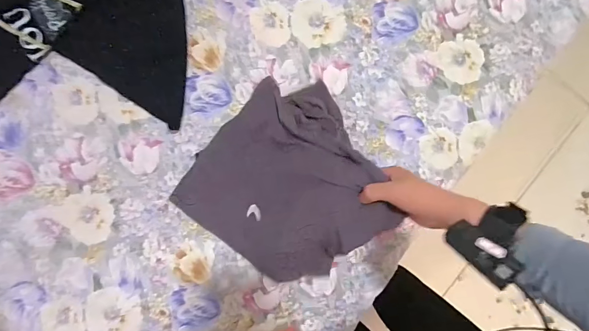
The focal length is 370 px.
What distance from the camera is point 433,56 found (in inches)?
27.10

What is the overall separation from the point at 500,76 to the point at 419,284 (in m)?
0.558

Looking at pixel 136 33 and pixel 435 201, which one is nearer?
pixel 435 201

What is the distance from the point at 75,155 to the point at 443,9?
712 mm

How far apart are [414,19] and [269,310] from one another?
1.936 feet

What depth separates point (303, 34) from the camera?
0.654m

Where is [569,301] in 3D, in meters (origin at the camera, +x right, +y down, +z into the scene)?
(0.245, 0.121, 0.329)

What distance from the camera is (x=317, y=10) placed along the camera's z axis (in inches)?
25.77

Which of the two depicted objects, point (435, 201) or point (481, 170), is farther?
point (481, 170)

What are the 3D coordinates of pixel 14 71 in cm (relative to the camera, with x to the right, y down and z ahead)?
(-47.2, -15.9, 61.8)

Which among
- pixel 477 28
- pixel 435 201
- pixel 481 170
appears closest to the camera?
pixel 435 201

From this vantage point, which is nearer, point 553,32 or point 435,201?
point 435,201

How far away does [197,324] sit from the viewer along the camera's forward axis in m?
0.645

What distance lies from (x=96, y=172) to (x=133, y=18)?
27.7 cm

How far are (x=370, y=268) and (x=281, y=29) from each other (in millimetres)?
466

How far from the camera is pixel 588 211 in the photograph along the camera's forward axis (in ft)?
4.262

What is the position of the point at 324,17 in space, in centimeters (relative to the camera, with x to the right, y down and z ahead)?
(5.5, -26.8, 65.5)

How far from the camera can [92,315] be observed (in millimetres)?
634

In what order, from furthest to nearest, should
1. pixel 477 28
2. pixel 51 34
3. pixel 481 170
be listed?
pixel 481 170, pixel 477 28, pixel 51 34

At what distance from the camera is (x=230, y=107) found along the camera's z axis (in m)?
0.659

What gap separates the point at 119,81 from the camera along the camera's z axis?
641mm

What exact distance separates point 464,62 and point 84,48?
2.248 ft

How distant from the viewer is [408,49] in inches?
26.60
